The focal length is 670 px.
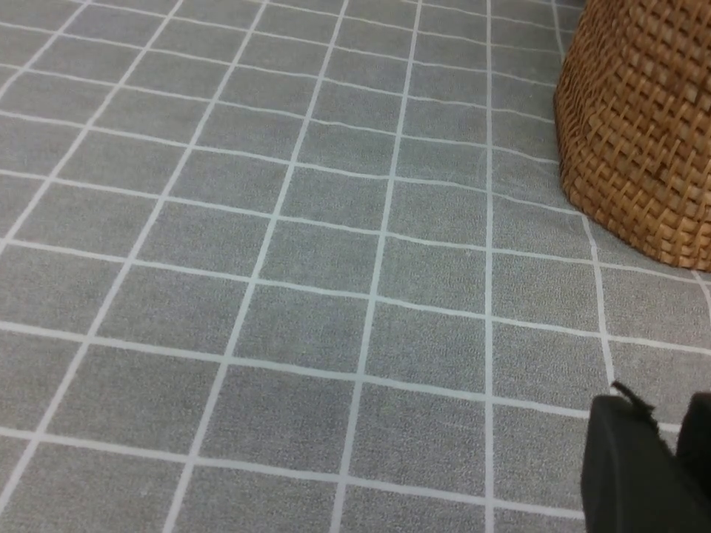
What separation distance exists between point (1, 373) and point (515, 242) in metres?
0.199

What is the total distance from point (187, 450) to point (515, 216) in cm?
17.6

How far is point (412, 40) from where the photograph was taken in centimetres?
40.8

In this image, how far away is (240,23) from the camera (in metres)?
0.394

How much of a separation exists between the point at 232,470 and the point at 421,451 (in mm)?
59

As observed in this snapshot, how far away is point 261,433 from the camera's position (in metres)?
0.213

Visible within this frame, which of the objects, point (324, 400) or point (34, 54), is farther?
point (34, 54)

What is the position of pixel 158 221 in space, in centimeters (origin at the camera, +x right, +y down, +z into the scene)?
(-7.8, -1.8, 27.4)

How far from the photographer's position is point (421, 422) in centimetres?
22.1

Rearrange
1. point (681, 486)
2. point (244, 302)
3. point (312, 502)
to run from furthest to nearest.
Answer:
point (244, 302) → point (312, 502) → point (681, 486)

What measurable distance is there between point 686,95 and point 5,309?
0.260 meters

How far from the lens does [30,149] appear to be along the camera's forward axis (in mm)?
296

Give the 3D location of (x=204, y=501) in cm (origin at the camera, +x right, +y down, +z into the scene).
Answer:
(-4.4, 6.8, 19.7)

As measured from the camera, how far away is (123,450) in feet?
0.673

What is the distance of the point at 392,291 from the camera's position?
0.856 feet

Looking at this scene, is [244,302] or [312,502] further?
[244,302]

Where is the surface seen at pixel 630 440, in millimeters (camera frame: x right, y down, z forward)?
(39, 25, 93)

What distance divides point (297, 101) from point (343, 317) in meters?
0.142

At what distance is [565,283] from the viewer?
0.904 ft

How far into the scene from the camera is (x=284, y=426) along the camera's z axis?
0.216 m

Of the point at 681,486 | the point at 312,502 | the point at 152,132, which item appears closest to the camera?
the point at 681,486

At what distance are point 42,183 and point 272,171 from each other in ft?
0.303

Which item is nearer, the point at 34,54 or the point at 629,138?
the point at 629,138
